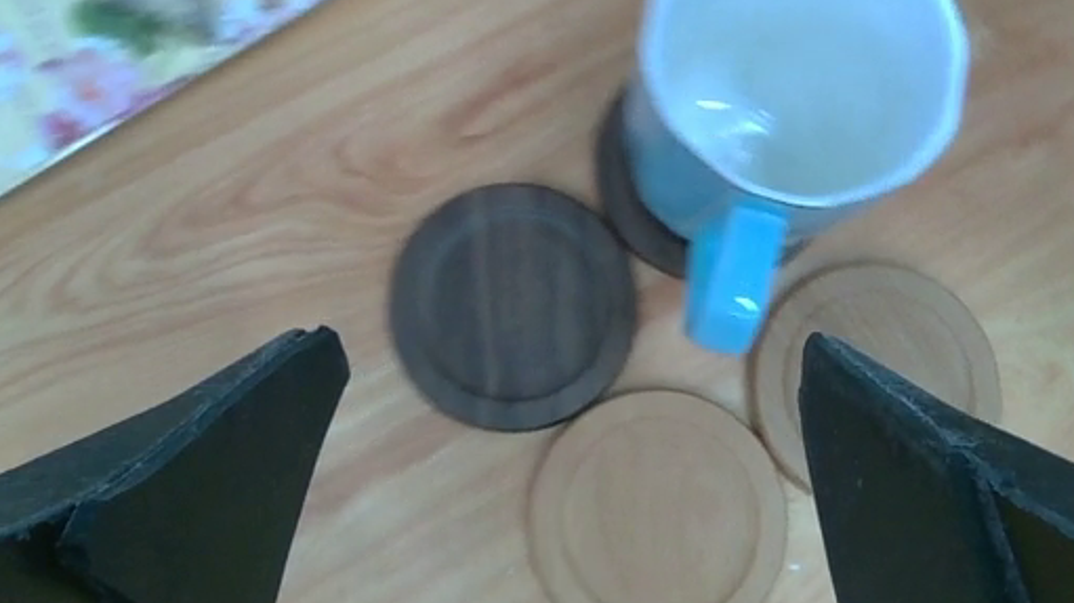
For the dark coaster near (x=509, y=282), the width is 9 cm.
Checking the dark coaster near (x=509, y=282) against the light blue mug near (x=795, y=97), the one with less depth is the light blue mug.
